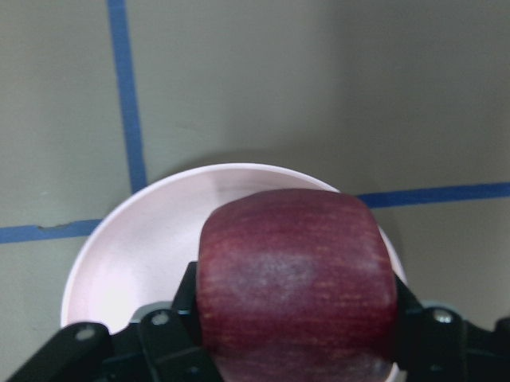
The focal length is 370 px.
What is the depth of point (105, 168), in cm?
21.9
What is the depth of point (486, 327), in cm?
25.4
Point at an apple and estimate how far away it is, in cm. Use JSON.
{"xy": [296, 290], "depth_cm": 11.7}
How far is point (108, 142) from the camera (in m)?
0.217
